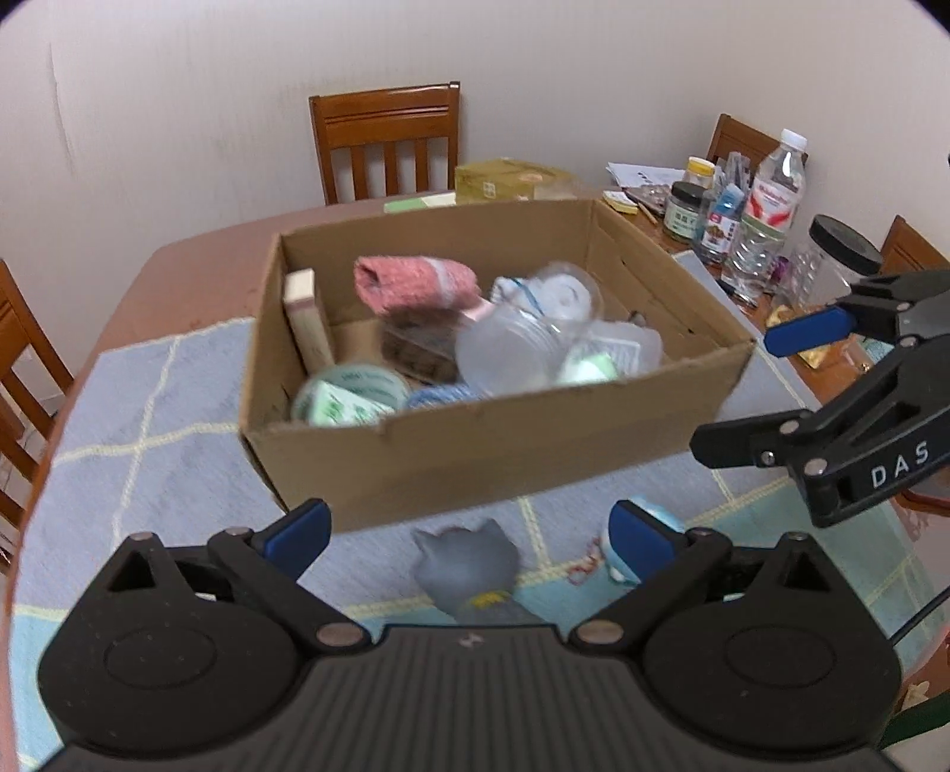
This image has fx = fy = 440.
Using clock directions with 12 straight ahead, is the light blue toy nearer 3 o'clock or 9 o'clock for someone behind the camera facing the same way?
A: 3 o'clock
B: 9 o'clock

A

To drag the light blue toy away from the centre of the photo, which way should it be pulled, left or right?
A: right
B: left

A

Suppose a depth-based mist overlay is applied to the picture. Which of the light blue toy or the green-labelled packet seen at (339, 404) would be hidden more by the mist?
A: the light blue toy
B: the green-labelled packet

B

